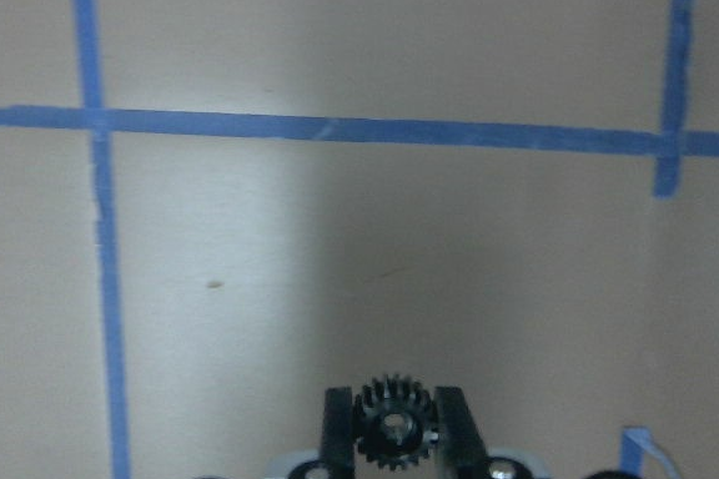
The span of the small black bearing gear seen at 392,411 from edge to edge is 20 mm.
